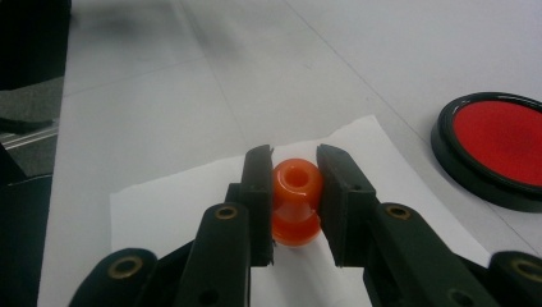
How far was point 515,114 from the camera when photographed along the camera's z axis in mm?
147

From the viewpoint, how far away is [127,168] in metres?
0.155

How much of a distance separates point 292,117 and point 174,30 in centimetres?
14.9

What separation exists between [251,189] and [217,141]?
0.329ft

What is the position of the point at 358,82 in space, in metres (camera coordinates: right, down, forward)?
(0.060, -0.048, 0.189)

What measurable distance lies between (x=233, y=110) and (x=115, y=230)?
94 mm

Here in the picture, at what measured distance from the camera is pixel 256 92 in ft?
0.619

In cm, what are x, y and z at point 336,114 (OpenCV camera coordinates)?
(4.1, -2.4, 17.2)

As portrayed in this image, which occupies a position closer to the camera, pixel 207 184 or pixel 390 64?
pixel 207 184

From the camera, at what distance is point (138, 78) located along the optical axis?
0.670 feet

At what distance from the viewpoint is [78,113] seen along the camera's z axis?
0.607ft

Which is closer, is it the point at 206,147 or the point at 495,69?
the point at 206,147

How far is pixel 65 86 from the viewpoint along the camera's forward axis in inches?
8.02

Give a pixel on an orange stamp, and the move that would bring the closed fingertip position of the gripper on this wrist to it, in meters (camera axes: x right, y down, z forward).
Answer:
(295, 198), offset (-0.002, 0.006, -0.033)

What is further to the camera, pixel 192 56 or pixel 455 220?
pixel 192 56

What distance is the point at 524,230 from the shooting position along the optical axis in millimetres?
122

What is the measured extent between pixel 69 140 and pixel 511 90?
28.0cm

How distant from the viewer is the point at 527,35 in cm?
21.0
